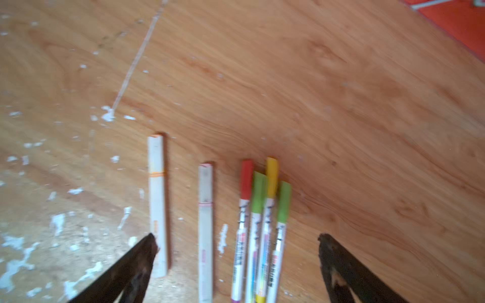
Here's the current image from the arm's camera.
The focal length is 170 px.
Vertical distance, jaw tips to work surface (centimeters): 10
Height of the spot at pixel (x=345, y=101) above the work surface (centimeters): 0
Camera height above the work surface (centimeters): 20
